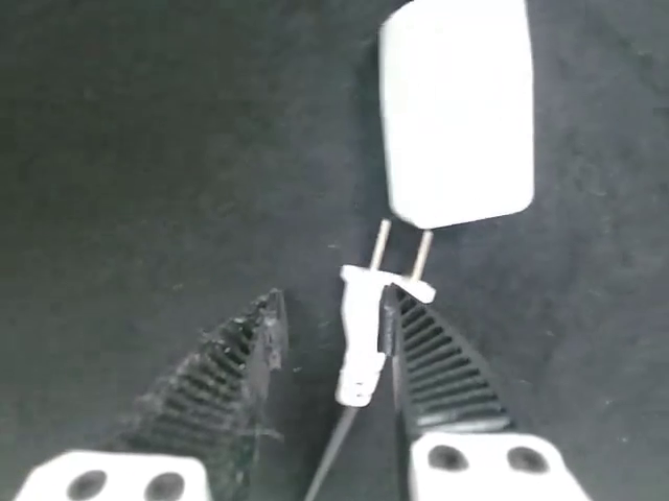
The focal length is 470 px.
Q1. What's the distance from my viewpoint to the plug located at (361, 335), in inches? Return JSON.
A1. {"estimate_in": 5.1}

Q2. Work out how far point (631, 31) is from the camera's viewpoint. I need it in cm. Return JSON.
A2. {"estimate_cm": 12.3}

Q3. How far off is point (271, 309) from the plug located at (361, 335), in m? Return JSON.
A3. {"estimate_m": 0.029}

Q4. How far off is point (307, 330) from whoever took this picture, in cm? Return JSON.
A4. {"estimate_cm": 12.9}

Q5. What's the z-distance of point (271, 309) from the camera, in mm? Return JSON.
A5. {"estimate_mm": 116}

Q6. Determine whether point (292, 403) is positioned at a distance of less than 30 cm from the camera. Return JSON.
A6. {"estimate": true}

